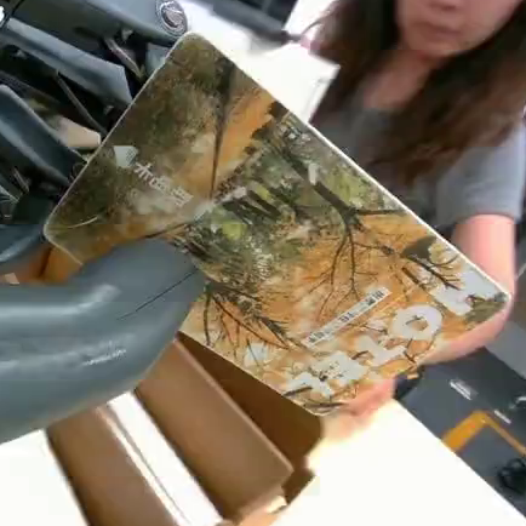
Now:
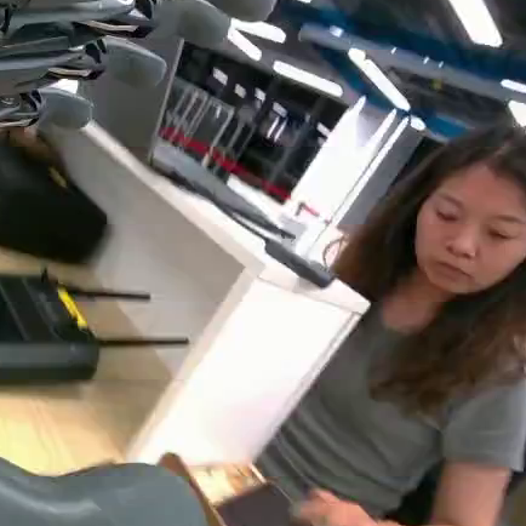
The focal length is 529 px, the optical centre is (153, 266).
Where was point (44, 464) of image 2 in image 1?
hidden
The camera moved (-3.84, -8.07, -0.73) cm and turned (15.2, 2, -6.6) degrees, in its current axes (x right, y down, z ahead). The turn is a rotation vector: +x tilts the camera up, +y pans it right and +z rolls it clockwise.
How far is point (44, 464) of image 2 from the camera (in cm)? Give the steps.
Match in image 1: hidden, so can't triangulate
Depth ≈ 44.5 cm
